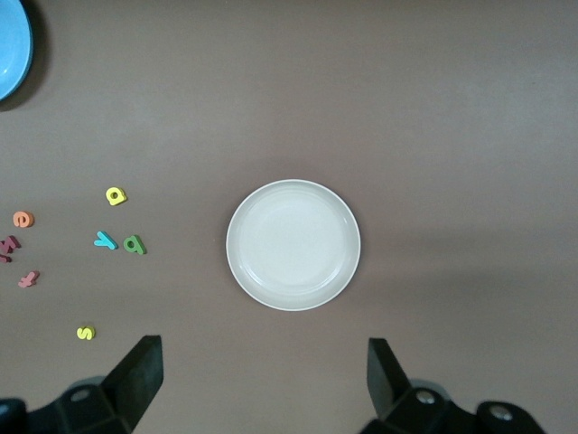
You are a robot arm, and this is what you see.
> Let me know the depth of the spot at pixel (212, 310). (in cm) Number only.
56.1
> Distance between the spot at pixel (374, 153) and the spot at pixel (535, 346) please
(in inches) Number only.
15.8
